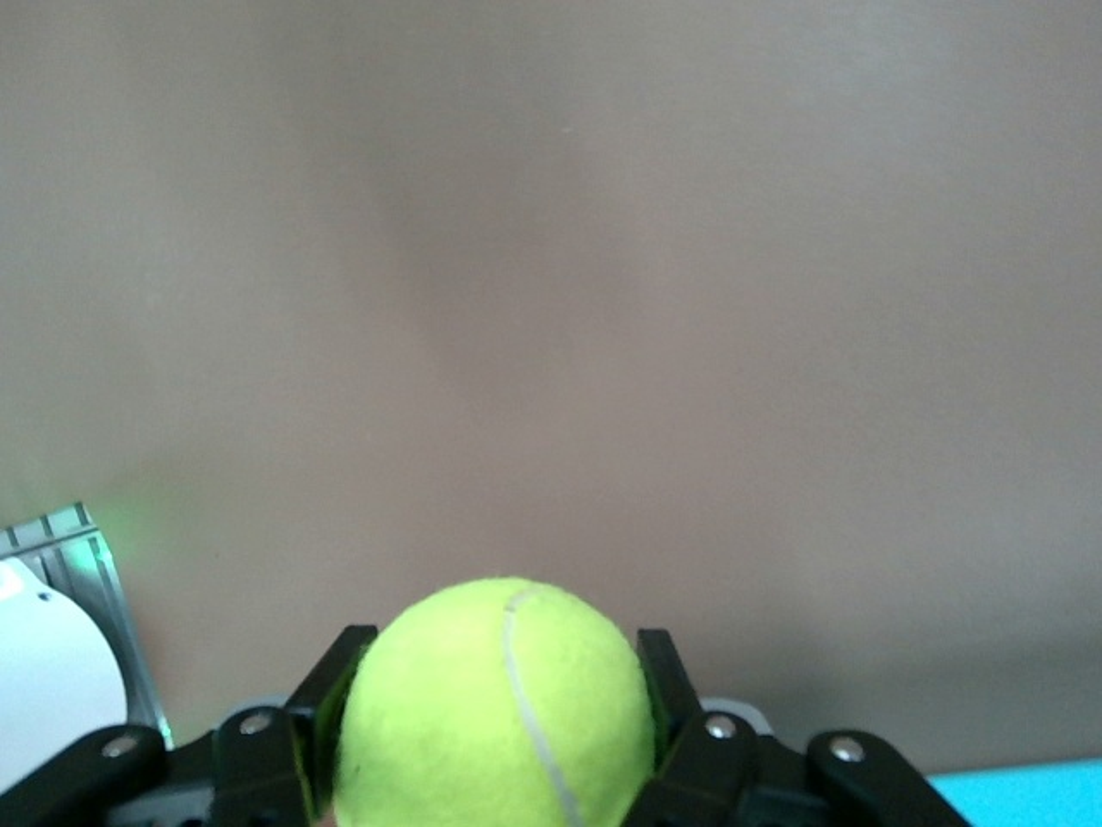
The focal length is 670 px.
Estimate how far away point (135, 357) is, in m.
0.395
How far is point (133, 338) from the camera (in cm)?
39.4
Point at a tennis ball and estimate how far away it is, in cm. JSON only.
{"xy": [500, 707], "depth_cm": 11.1}
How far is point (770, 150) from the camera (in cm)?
27.3
